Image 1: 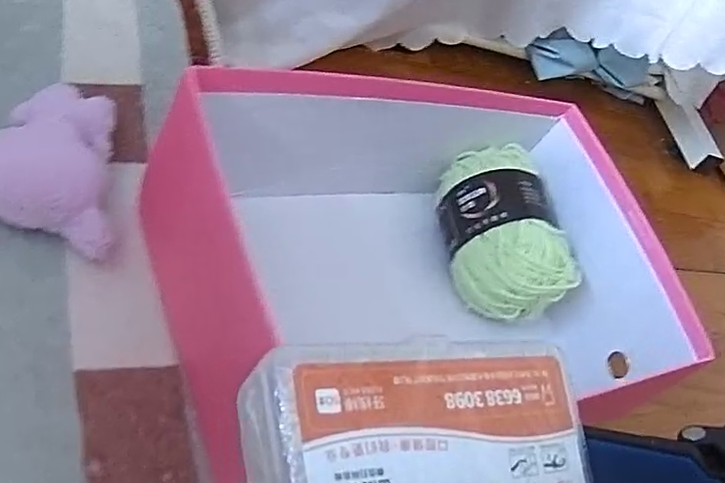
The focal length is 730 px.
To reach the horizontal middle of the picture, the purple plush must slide right.
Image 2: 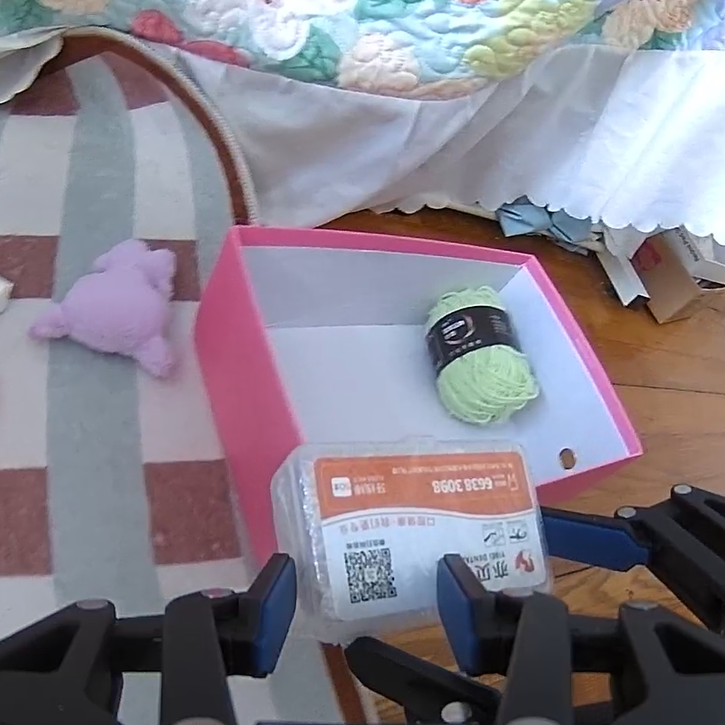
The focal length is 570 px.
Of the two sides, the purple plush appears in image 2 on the left.
